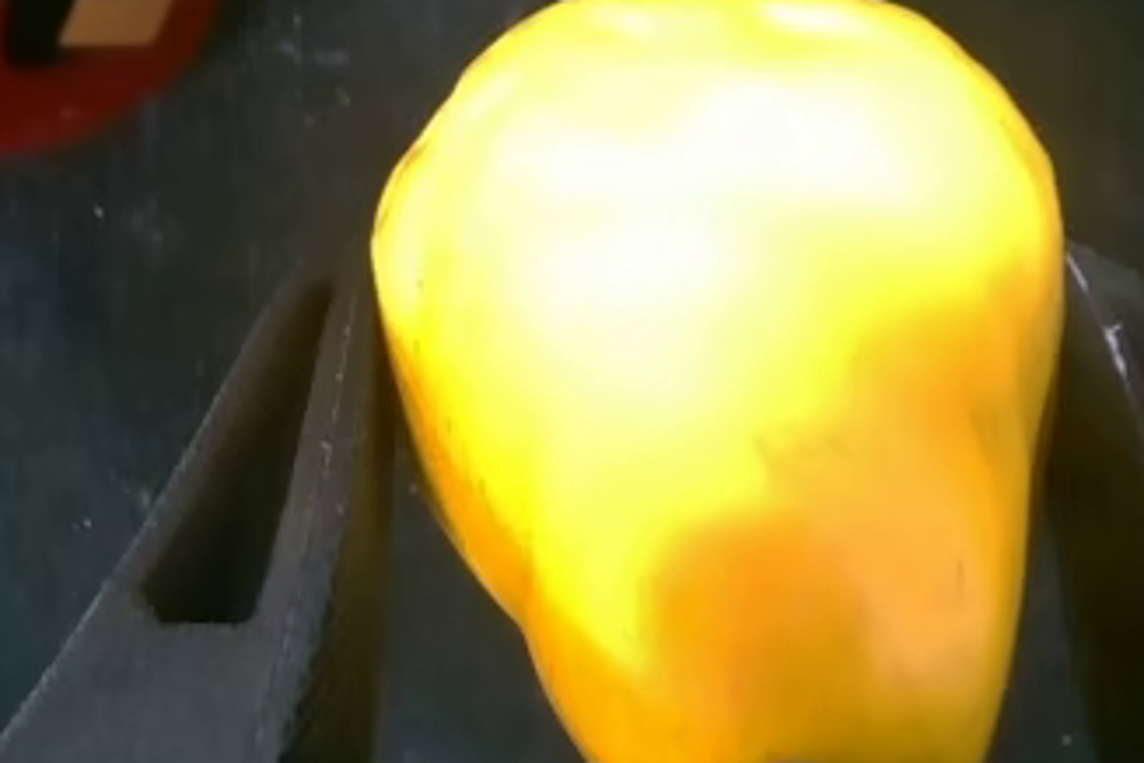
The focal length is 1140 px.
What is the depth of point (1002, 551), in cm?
8.8
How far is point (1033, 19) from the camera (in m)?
0.13
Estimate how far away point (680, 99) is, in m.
0.10
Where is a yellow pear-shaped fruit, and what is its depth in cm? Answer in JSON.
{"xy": [715, 246], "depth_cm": 8.9}
